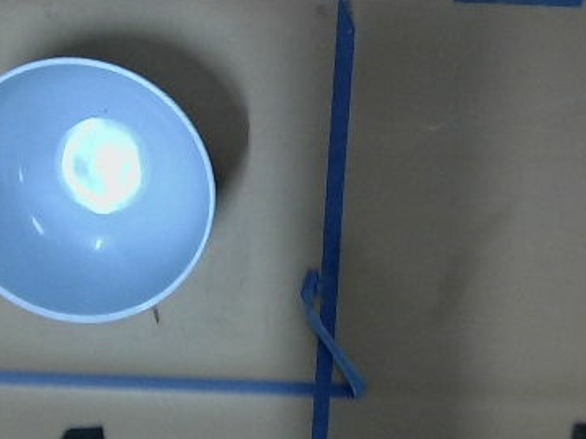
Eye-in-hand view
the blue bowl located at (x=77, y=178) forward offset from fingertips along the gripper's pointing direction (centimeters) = 27
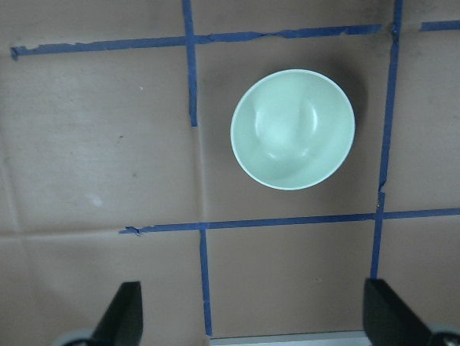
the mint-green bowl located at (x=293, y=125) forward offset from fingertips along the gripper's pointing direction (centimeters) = 29
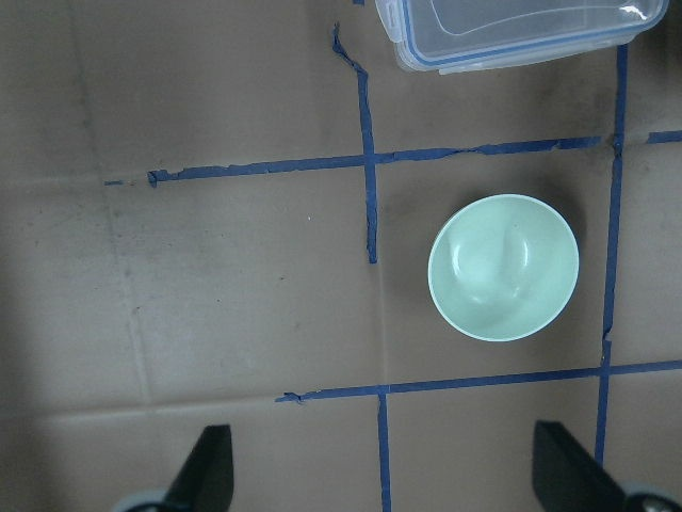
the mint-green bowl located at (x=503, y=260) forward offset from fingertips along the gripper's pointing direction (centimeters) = 33
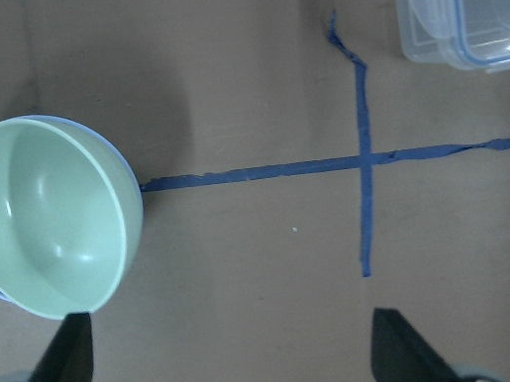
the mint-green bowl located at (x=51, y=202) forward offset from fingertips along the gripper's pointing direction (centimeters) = 20
